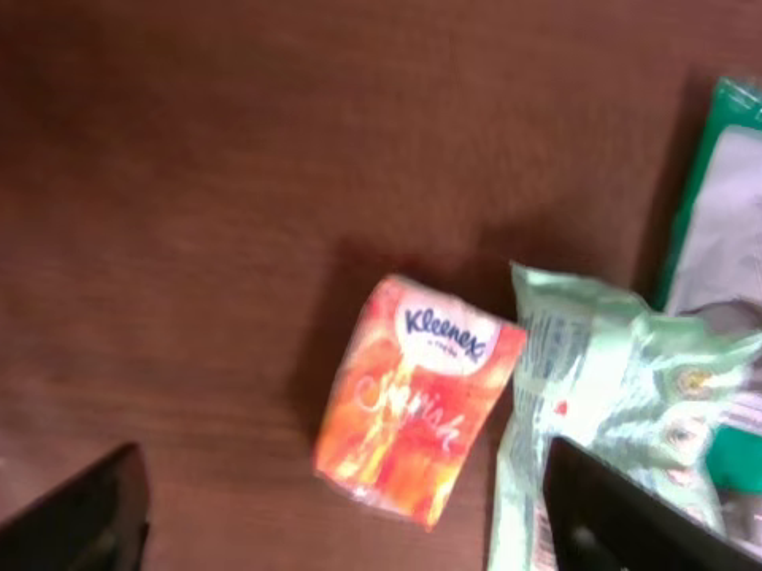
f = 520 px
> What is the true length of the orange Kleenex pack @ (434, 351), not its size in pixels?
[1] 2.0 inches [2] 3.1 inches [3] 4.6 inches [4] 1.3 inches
2
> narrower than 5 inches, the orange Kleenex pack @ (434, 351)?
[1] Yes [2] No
1
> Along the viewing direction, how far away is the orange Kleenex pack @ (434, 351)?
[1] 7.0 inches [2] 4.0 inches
1
